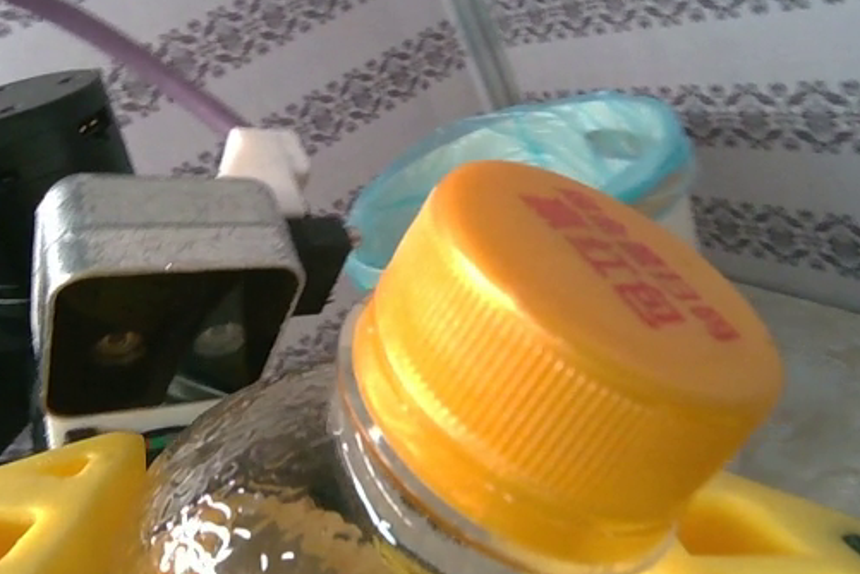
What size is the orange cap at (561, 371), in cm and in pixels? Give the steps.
Physical size ≈ 3.0 cm
Edge pixels: (396, 251), (707, 477)
Size in pixels = sqrt((707 - 396)^2 + (477 - 251)^2) = 384 px
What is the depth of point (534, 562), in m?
0.05
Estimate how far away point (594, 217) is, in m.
0.06
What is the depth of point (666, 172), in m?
0.42
